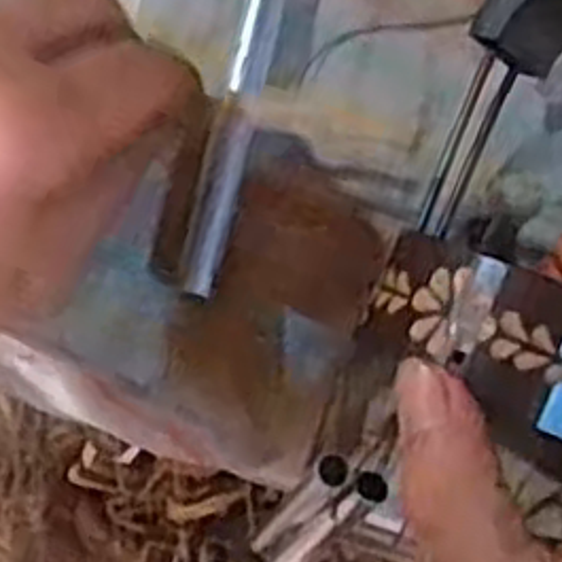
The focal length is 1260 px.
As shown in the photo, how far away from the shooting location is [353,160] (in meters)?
0.36

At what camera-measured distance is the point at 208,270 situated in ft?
1.13

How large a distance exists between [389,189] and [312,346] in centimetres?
4.9

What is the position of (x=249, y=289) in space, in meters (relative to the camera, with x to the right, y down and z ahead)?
(-0.009, 0.002, 0.350)

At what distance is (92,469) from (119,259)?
19.69 inches

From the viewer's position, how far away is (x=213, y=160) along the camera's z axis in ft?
1.14

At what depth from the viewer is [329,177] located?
0.36 metres

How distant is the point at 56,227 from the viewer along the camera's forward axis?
289 millimetres

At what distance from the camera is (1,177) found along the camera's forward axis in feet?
0.86

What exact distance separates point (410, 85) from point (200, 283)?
8.6 centimetres

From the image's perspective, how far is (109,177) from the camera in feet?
0.99

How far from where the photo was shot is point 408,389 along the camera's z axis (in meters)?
0.30

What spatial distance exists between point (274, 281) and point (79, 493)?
54.2cm

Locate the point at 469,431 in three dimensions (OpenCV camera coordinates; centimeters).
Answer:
(4.2, 3.3, 29.2)

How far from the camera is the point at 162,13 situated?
35.8 centimetres

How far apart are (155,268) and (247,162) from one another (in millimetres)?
39

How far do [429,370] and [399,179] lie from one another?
0.08 metres

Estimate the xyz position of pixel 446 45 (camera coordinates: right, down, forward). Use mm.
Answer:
(49, -69, 370)
